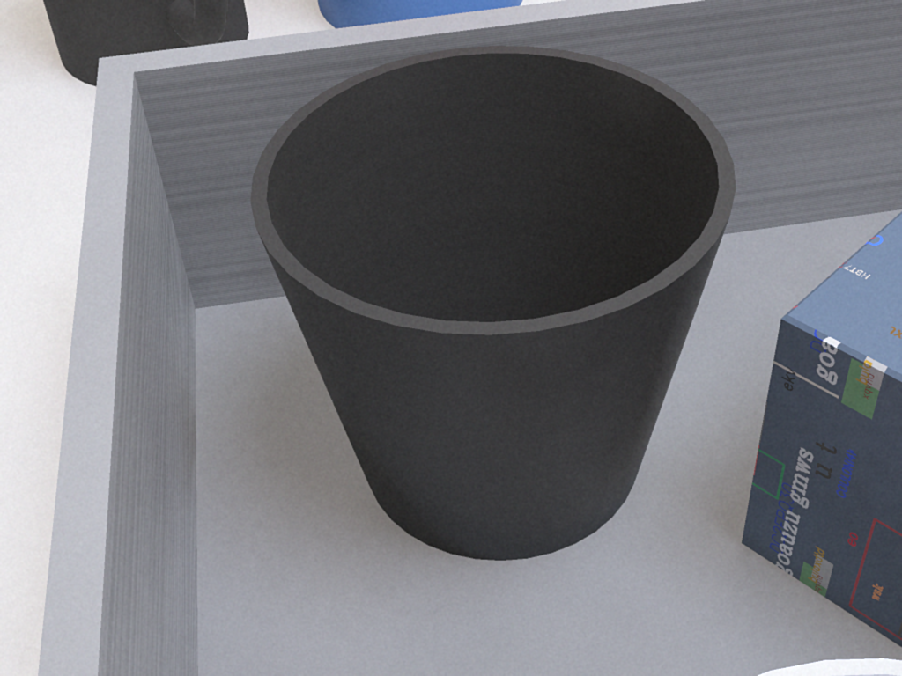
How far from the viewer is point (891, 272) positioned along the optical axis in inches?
8.93

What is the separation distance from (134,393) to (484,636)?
0.282ft

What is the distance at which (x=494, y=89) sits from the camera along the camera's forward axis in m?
0.270

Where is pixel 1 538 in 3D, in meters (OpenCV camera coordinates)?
(-0.101, 0.045, 0.281)

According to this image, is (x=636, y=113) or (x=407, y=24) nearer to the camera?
(x=636, y=113)

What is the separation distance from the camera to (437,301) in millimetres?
296

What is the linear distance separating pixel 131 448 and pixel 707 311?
0.162m

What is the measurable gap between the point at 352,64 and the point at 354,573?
4.56 inches

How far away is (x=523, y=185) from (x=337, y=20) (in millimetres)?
182

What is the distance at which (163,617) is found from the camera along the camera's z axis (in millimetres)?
221

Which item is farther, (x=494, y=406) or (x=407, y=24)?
(x=407, y=24)

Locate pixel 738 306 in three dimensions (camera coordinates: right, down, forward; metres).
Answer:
(0.074, -0.008, 0.320)

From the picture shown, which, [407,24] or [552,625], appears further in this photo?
[407,24]

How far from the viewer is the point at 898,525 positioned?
0.227 m

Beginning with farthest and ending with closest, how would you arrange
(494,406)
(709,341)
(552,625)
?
(709,341) > (552,625) > (494,406)

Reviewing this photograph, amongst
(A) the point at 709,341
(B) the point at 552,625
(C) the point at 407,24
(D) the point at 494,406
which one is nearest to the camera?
(D) the point at 494,406

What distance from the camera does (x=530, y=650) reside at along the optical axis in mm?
250

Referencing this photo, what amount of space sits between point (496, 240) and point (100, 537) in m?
0.133

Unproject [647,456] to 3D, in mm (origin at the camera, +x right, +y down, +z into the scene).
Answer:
(45, 27, 285)

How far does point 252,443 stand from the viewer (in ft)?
0.966

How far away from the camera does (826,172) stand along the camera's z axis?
0.332 metres

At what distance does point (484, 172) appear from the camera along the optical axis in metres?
0.281

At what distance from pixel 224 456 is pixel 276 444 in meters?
0.012
